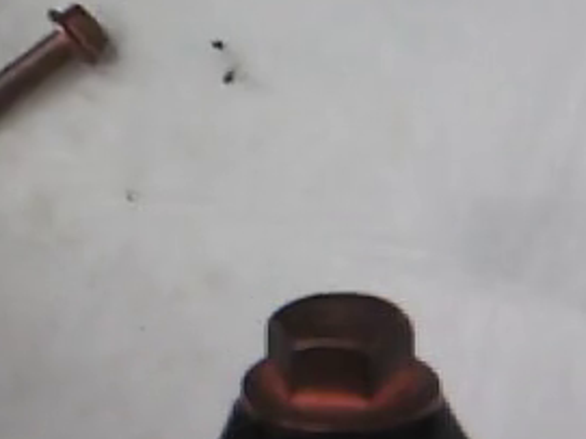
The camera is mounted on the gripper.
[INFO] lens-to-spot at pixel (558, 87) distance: 0.302 m.
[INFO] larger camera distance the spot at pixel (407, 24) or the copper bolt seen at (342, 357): The spot at pixel (407, 24).
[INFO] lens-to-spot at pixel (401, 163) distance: 0.303 m.
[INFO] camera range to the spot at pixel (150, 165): 0.308 m.
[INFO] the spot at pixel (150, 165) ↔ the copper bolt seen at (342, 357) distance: 0.218 m.
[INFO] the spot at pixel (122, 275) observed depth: 0.305 m.
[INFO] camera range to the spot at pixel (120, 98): 0.311 m.
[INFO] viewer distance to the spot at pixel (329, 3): 0.309 m.
